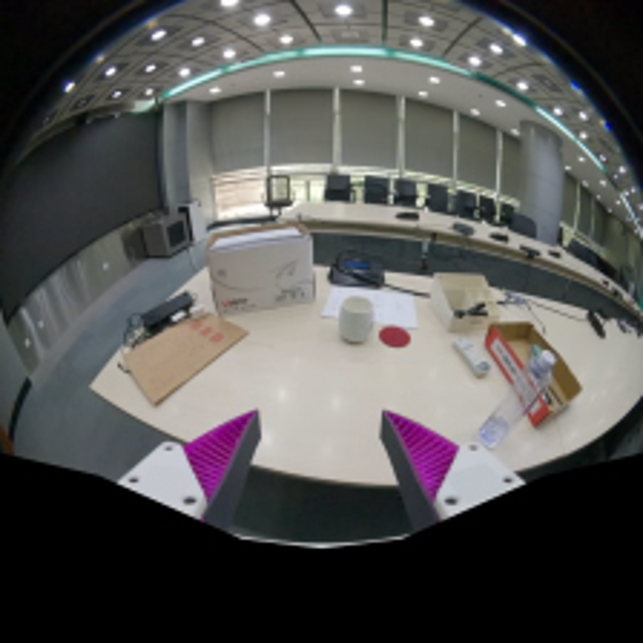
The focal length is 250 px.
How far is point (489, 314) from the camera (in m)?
0.71
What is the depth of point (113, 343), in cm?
187.1
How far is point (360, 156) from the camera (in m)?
4.25
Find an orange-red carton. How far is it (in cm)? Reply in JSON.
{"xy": [526, 365], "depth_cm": 31.3}
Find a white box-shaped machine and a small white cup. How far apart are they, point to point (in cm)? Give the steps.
White box-shaped machine: at (259, 274), depth ≈ 71.0 cm
Small white cup: at (357, 320), depth ≈ 61.1 cm
Offset across the image ≈ 30.0 cm
Depth offset = 71.0 − 61.1 = 9.9 cm
Total distance = √(offset across the image² + depth offset²) = √(30.0² + 9.9²) = 31.6 cm
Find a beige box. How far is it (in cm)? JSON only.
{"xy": [460, 297], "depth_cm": 74.9}
